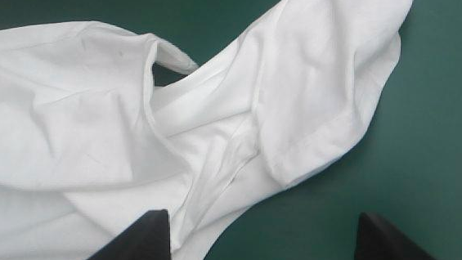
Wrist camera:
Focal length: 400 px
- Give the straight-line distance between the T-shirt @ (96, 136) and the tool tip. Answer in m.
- 0.259 meters
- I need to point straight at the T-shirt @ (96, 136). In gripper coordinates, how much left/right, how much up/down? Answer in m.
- left by 0.138 meters, then down by 0.049 meters
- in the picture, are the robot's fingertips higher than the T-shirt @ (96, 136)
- no
